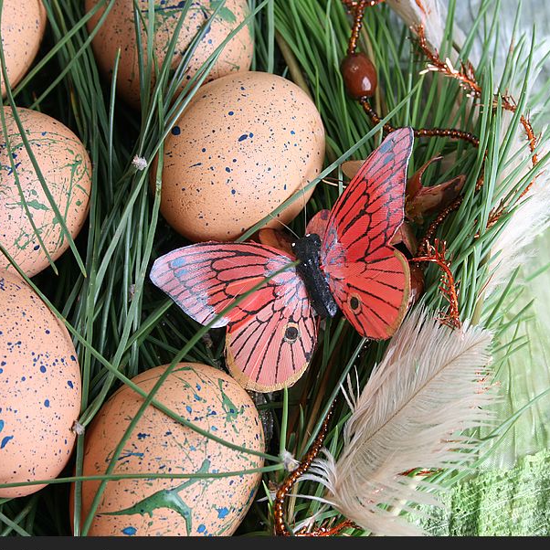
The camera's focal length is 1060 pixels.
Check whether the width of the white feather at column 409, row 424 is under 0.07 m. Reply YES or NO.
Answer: YES.
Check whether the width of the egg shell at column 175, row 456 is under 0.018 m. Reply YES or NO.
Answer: NO.
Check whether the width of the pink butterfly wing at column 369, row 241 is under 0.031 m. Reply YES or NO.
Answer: YES.
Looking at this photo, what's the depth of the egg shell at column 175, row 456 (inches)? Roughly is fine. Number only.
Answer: 10
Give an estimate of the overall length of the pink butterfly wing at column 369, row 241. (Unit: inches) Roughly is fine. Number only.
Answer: 2
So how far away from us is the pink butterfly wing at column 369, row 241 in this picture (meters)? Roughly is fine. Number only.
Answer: 0.26
